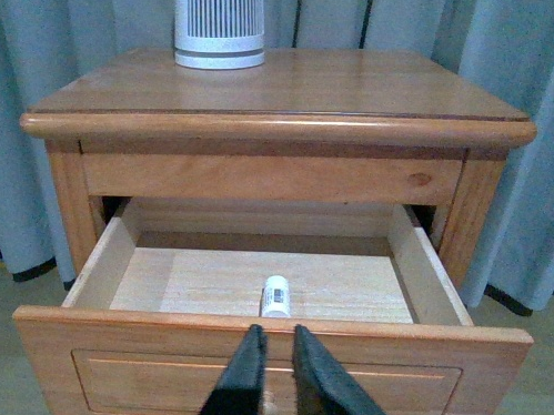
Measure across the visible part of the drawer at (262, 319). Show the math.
Physical size ≈ 36.0 cm
Endpoints: (20, 308), (525, 333)
Size in pixels = √((525 − 20)² + (333 − 308)²) = 506 px
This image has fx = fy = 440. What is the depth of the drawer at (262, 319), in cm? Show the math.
Depth = focal length × physical size ÷ size in pixels = 440 × 36.0 ÷ 506 = 31.3 cm
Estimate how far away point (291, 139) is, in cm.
41.6
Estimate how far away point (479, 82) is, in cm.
69.2
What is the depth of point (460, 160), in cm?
42.8
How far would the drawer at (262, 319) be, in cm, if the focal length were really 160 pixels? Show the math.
Depth = focal length × physical size ÷ size in pixels = 160 × 36.0 ÷ 506 = 11.4 cm
